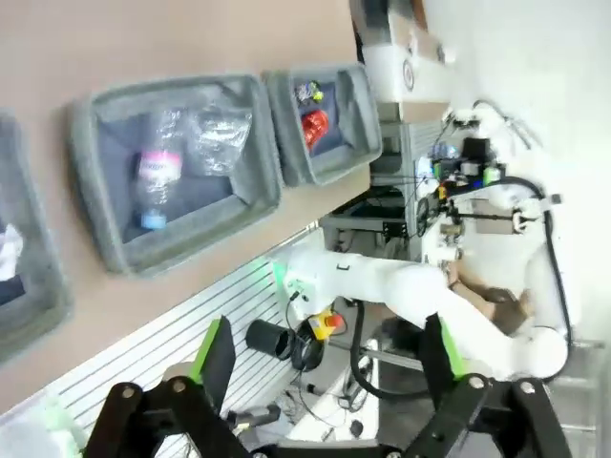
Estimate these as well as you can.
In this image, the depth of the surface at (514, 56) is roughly 2.42 metres.
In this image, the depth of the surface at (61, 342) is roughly 0.34 metres.
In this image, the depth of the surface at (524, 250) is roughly 2.99 metres.
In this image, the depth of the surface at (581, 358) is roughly 2.61 metres.
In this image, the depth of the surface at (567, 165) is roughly 2.45 metres.
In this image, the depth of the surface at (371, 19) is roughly 1.53 metres.
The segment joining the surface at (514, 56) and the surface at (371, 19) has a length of 1.82 metres.
